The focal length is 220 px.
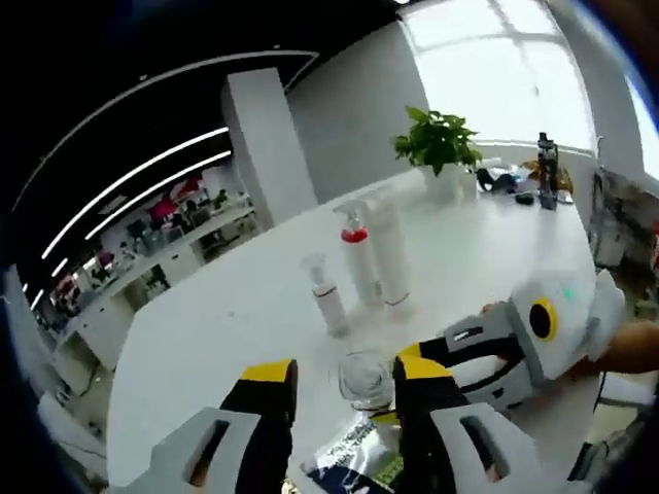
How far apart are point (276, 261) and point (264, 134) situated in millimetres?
2275

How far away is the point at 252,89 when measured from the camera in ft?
6.24

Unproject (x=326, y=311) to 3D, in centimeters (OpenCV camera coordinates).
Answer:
(-1.8, 7.0, 29.3)

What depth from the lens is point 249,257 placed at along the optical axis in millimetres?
746

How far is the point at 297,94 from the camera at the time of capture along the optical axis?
2789 millimetres

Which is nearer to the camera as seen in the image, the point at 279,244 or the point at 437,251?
the point at 437,251

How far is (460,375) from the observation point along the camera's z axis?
0.20 metres

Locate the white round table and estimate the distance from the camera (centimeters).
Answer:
[227,319], 43.1 centimeters

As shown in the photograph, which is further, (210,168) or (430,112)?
(210,168)

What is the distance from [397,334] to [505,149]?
2.03 meters

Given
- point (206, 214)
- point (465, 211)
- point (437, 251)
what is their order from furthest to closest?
point (206, 214), point (465, 211), point (437, 251)

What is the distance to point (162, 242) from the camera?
10.229 ft

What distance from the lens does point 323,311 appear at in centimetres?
29.4

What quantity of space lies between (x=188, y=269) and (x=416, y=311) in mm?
2197

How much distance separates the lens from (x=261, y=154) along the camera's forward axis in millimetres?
2245

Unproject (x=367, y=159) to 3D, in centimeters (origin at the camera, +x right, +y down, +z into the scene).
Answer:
(34.8, -130.0, 259.3)

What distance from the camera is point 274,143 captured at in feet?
7.51

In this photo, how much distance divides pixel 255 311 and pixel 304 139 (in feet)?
11.71
